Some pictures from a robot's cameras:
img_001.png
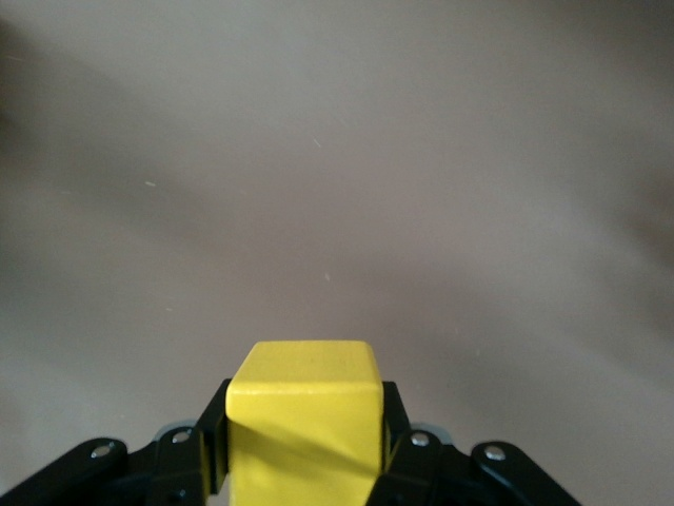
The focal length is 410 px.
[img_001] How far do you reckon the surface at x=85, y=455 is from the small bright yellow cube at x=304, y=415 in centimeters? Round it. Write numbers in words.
Six centimetres
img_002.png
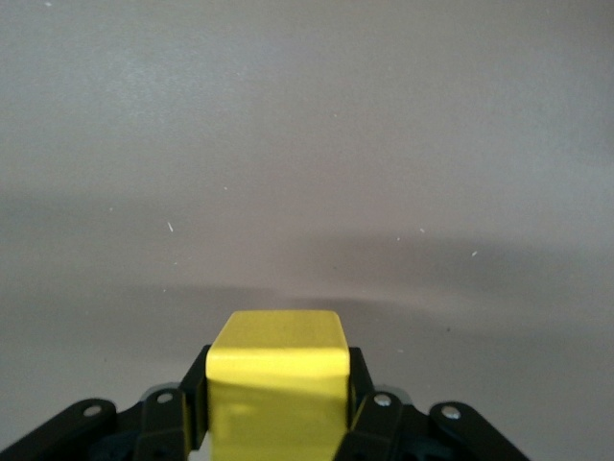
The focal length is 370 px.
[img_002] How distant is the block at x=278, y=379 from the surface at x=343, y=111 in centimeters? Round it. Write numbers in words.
Fifteen centimetres
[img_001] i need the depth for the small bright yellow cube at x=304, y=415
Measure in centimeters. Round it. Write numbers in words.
Thirteen centimetres
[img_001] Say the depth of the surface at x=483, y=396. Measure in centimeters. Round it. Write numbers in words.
Forty-eight centimetres
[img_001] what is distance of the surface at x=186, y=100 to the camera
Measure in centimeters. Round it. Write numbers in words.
Forty-three centimetres
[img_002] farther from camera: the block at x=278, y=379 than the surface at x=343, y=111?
Nope
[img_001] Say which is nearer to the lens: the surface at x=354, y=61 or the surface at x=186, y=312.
The surface at x=354, y=61
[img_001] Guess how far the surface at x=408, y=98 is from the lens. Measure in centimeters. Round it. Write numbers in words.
Forty-one centimetres
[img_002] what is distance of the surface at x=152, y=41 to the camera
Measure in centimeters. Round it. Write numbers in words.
Twenty-one centimetres
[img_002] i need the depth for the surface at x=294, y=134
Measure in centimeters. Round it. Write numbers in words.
Twenty-two centimetres
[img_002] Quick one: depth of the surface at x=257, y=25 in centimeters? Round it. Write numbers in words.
Twenty-one centimetres
